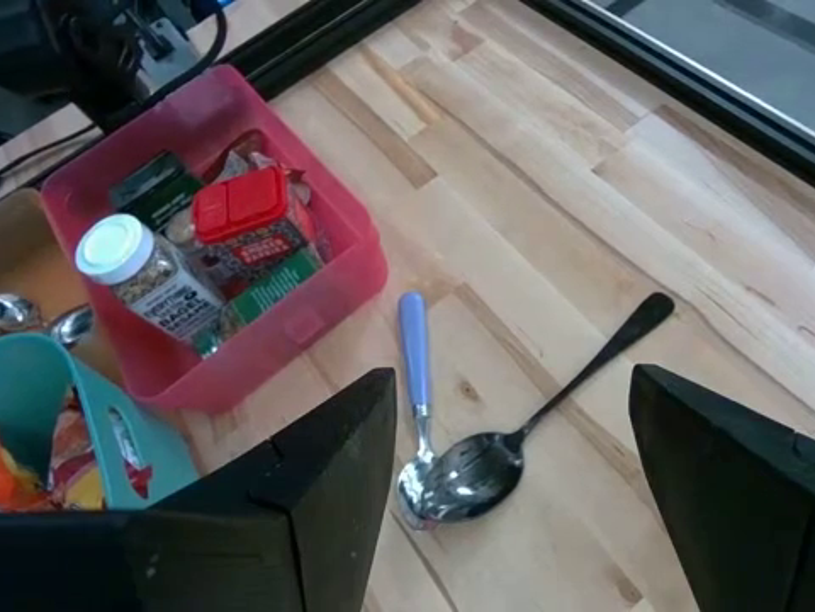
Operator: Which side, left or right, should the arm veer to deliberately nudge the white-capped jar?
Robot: Left
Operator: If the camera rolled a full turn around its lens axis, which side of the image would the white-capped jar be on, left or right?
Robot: Left
